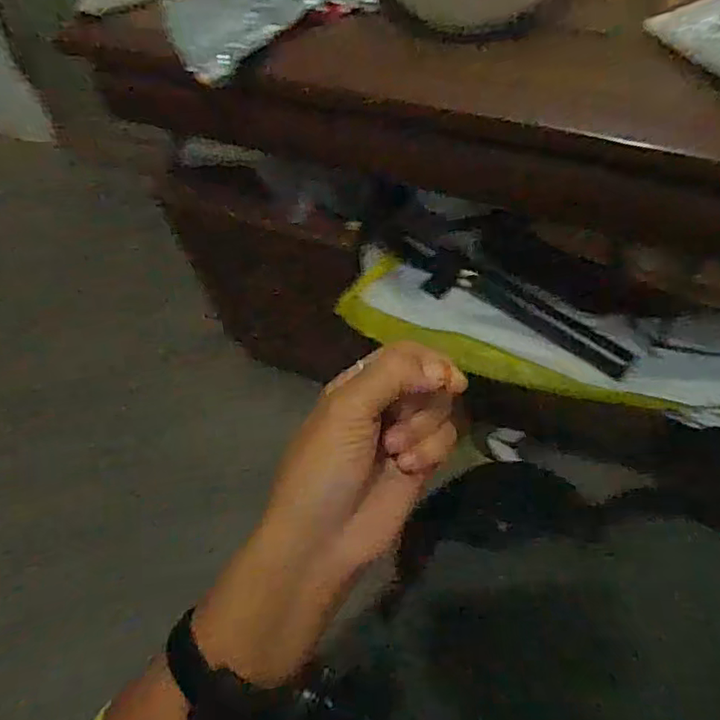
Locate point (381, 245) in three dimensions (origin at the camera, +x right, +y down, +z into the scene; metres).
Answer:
(0.027, -0.145, 0.756)

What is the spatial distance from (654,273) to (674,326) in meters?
0.06

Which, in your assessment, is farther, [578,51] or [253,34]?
[578,51]

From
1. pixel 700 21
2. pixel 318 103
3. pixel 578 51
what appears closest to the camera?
pixel 700 21

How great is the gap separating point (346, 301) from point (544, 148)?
0.29 meters

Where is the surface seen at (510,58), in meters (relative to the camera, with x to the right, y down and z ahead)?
(0.157, -0.315, 0.626)

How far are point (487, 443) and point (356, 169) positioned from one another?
478 millimetres

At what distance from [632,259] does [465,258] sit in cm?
19.0

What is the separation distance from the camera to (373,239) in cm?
75.5

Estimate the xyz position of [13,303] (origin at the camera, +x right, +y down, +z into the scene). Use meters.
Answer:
(-0.313, -0.051, 0.540)

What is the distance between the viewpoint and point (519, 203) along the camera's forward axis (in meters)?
0.71

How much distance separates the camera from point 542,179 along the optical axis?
0.69 metres

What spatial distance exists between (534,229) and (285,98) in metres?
0.33

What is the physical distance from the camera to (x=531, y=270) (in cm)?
72.8

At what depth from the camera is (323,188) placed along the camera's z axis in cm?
73.4

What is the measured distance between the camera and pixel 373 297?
2.524 ft

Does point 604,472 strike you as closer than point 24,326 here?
No

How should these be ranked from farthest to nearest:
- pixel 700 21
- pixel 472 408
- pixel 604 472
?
pixel 472 408, pixel 604 472, pixel 700 21

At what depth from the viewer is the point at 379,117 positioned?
0.69m

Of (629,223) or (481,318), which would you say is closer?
(629,223)

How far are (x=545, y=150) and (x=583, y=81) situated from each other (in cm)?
7.7

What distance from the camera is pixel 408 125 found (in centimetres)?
70.1

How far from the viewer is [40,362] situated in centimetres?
55.6
